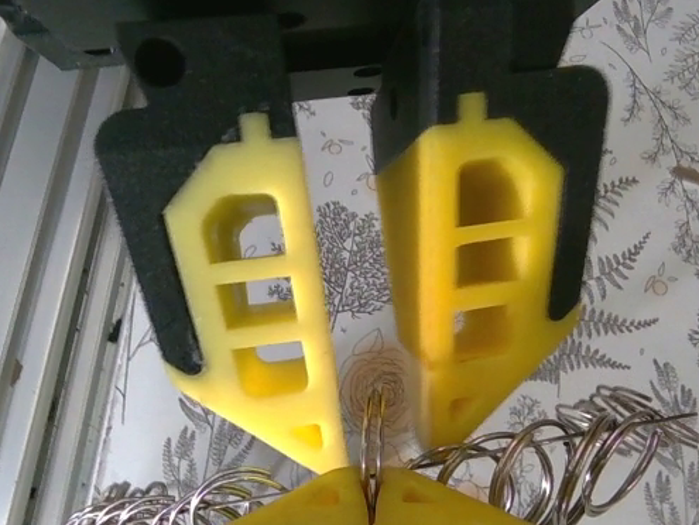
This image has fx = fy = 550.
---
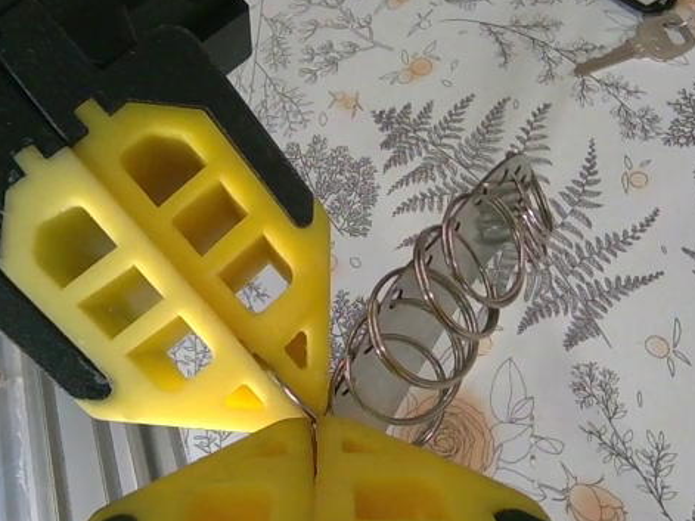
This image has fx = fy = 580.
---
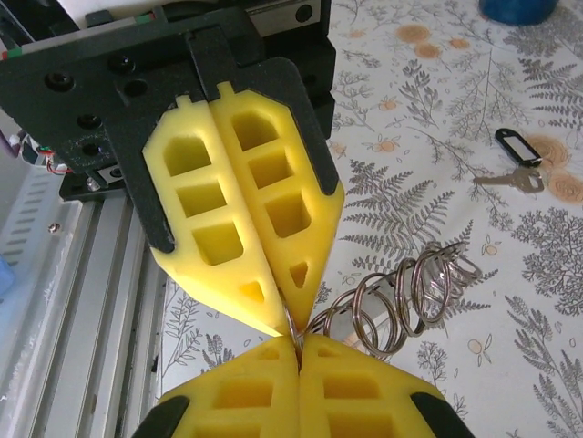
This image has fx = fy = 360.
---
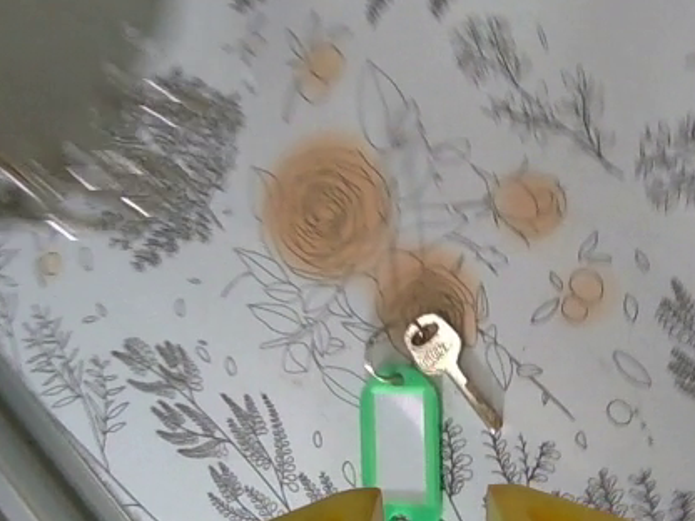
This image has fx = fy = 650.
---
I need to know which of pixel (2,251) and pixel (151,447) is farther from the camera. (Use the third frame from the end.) pixel (151,447)
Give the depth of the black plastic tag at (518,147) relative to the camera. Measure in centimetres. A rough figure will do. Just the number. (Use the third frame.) 30
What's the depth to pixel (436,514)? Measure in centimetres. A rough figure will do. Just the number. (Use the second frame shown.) 7
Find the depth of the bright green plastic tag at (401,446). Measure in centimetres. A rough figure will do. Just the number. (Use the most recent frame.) 17
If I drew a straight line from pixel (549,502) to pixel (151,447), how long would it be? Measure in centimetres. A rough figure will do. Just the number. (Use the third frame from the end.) 18
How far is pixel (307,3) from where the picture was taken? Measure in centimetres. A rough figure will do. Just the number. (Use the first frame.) 8
